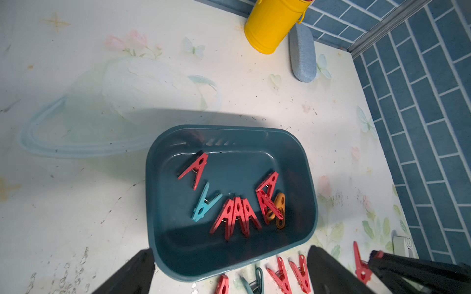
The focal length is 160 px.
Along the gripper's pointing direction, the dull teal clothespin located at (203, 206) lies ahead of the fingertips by 12 centimetres.
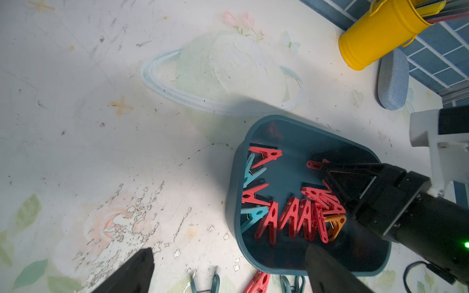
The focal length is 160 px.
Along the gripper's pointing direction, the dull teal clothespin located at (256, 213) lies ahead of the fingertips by 11 centimetres.
